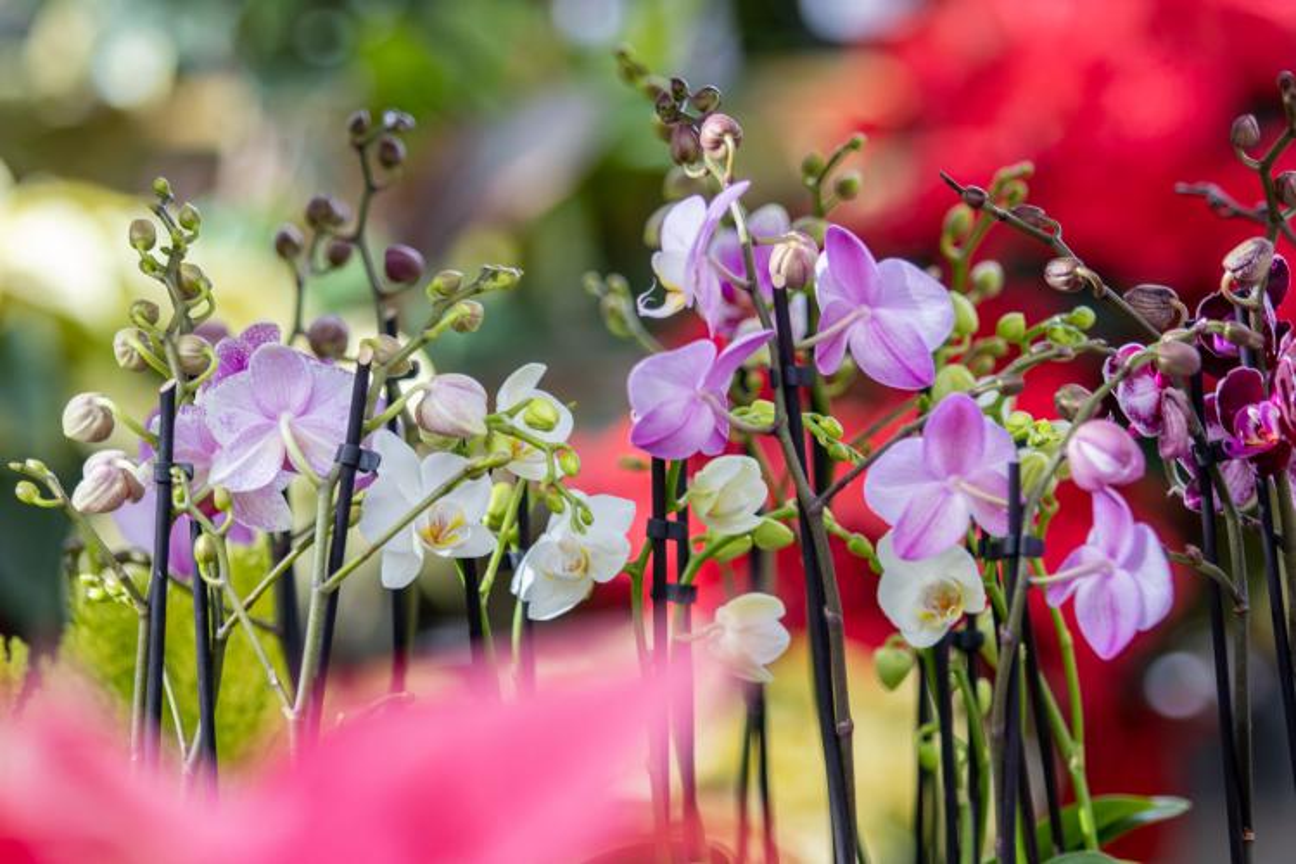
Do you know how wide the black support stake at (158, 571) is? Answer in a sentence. The width across the black support stake at (158, 571) works out to 0.2 inches.
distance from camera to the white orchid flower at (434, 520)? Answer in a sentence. The camera is separated from the white orchid flower at (434, 520) by 34.3 inches.
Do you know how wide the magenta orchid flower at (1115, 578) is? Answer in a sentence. The estimated width of the magenta orchid flower at (1115, 578) is 2.4 inches.
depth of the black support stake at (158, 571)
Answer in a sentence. Measured from the camera, the black support stake at (158, 571) is 32.2 inches away.
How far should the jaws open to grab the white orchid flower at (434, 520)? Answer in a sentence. Width-wise, the white orchid flower at (434, 520) comes in at 2.1 inches.
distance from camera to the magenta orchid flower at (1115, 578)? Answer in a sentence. The estimated depth of the magenta orchid flower at (1115, 578) from the camera is 32.1 inches.
